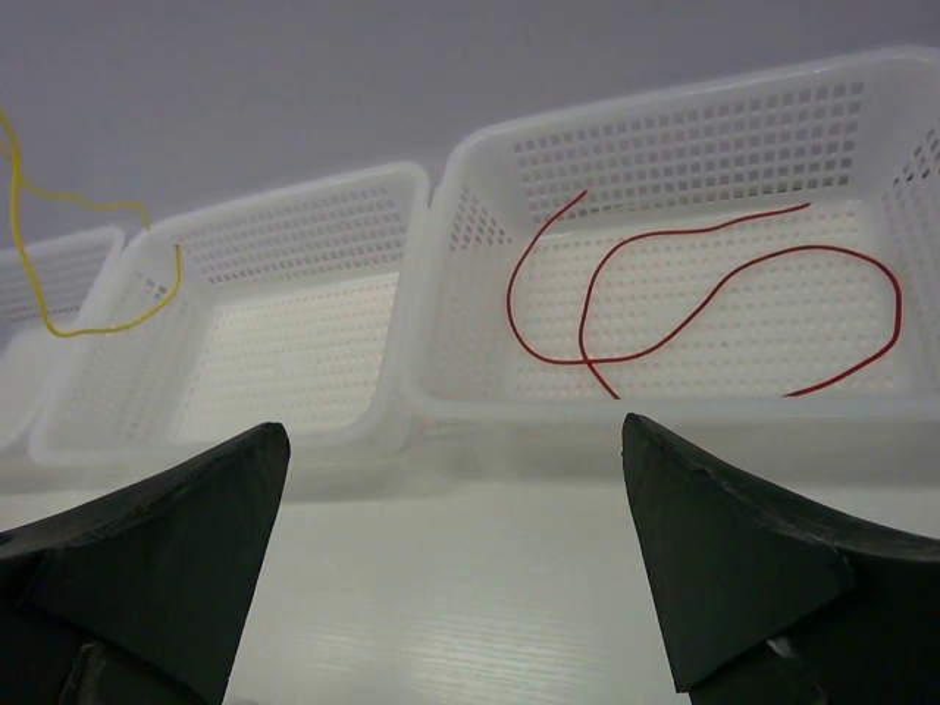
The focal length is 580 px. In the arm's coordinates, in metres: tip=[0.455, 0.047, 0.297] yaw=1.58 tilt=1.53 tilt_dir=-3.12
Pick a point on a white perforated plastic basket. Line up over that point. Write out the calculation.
White perforated plastic basket: pixel (840, 132)
Where the gripper would land: (616, 639)
Gap right in the picture ≈ 0.217 m
Gap up in the picture ≈ 0.296 m
Picture right, in the arm's axes = (cos(yaw), sin(yaw)) = (cos(1.58), sin(1.58)) = (-0.009, 1.000)
Picture up, in the arm's axes = (-sin(yaw), cos(yaw)) = (-1.000, -0.009)
Move = gap right × picture right + gap up × picture up = 0.217 × (-0.009, 1.000) + 0.296 × (-1.000, -0.009) = (-0.298, 0.214) m
New position = tip + move = (0.455, 0.047) + (-0.298, 0.214) = (0.157, 0.261) m
Distance to move = √((-0.298)² + 0.214²) = 0.367 m
Lined up before moving (within 0.02 m)? 0.367 ≥ 0.02, so no
